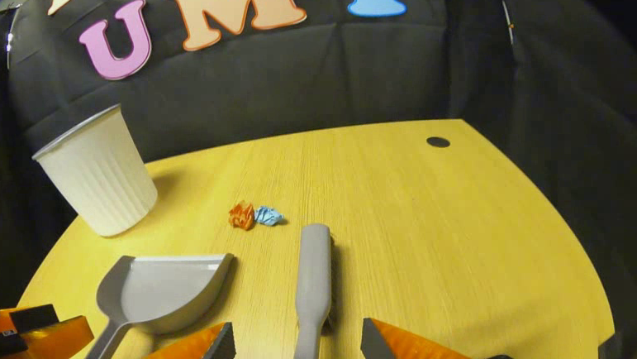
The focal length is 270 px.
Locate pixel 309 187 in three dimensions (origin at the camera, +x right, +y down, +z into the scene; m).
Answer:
(-0.015, 0.015, 0.447)

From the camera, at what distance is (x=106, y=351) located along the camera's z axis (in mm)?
135

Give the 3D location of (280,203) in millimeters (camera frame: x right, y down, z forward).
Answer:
(-60, 44, 416)

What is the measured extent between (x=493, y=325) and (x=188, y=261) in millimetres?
388

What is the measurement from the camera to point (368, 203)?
0.396 m

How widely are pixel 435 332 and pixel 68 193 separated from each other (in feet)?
2.007

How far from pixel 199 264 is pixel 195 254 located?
0.029 meters

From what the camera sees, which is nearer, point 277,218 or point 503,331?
point 503,331

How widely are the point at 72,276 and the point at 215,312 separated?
13.84 inches

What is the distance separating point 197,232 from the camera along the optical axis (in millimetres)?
377

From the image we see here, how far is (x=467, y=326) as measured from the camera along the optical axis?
197mm

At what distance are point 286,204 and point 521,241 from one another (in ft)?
1.185

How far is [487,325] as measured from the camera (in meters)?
0.190

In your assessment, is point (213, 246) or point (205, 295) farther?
point (213, 246)

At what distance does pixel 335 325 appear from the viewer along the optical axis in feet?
0.749

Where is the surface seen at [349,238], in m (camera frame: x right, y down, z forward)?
(0.042, 0.087, 0.338)

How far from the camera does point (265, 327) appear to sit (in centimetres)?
23.2

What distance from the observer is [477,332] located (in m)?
0.186

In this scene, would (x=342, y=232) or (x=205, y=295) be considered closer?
(x=205, y=295)

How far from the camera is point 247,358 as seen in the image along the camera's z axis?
19.7cm

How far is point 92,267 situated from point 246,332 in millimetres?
349
